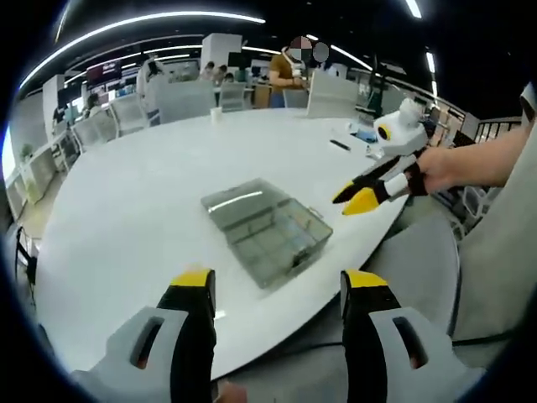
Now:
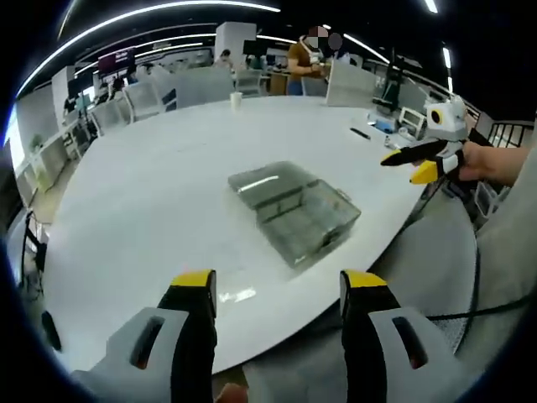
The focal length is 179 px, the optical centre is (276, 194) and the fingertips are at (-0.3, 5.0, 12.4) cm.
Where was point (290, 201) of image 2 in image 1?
[261, 221]
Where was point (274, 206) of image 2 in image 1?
[245, 227]
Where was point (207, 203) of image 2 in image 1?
[181, 224]
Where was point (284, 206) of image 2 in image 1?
[255, 227]
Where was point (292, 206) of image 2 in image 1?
[263, 226]
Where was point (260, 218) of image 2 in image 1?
[230, 239]
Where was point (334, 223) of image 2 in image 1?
[305, 243]
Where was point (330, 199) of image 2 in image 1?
[302, 218]
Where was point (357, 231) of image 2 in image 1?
[330, 249]
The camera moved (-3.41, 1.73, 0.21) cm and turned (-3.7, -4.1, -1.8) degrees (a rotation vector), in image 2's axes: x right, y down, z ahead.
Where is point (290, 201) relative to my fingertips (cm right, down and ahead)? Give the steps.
In image 1: (261, 221)
Lens distortion: small
Corrected for the turn = (261, 221) rotated by (3.7, 4.1, 1.8) degrees = (273, 209)
Parallax in x = 273 - 290 = -17 px
Pixels from centre = 273 - 276 = -3 px
Depth = (focal length * move right - pixels from centre * move ahead) / parallax = (179 * (-3.41) - (-3) * 0.21) / (-17) = (-610.39 - (-0.63)) / (-17) = -609.76 / (-17) = 35.9 cm
Right of the camera ~ 2.9 cm
Down from the camera ~ 1.2 cm
From the fingertips = (right, down, depth) - fingertips = (2.9, 1.2, 35.9) - (-0.3, 5.0, 12.4) = (3.2, -3.8, 23.5) cm
Would closing now pinch that exact spot? no
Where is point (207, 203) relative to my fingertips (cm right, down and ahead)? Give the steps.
In image 1: (181, 224)
Lens distortion: too large to triangulate
Depth ~ 35.1 cm
Right of the camera ~ -14.2 cm
Down from the camera ~ 1.8 cm
From the fingertips = (right, down, depth) - fingertips = (-14.2, 1.8, 35.1) - (-0.3, 5.0, 12.4) = (-13.9, -3.2, 22.7) cm
Would closing now pinch that exact spot? no
